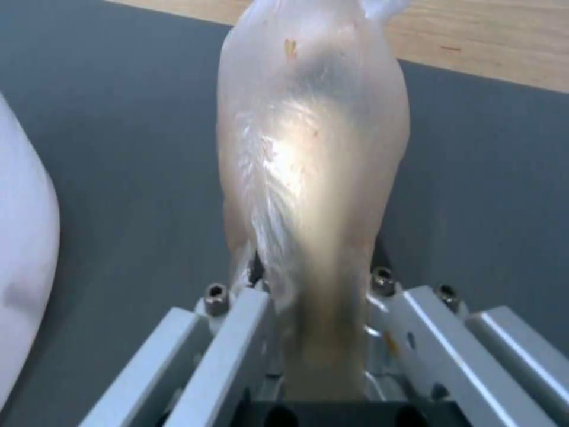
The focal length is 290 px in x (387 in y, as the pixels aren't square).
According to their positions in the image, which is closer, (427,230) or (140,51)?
(427,230)

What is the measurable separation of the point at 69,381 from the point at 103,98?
13.7 centimetres

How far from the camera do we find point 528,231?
4.75 inches

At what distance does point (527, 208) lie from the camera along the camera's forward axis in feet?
0.412

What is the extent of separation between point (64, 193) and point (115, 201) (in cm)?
3.2

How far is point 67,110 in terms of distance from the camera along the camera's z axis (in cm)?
18.6

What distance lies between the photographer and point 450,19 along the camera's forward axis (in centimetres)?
19.8

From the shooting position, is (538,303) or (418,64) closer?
(538,303)

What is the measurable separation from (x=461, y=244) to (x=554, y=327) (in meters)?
0.036

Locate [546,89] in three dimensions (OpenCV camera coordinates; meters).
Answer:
(0.145, -0.052, 0.158)

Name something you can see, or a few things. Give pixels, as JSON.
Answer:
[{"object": "bag", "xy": [310, 160]}]

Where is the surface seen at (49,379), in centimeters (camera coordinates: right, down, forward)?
(-9.0, 4.8, 11.0)

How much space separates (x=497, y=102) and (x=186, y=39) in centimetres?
20.4

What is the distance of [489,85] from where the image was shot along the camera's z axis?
0.535ft

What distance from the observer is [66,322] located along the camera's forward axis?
0.392 feet

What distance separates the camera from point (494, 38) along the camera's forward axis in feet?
0.602

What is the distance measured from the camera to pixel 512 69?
169 mm
